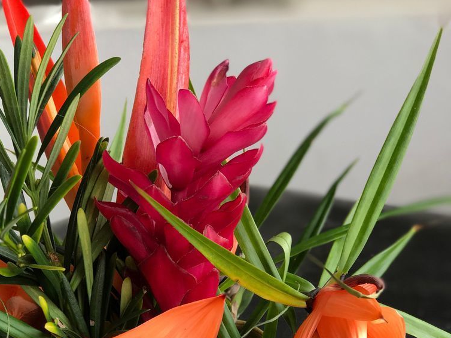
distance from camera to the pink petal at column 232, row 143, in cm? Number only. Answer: 63.9
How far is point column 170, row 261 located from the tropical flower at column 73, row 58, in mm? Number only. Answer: 126
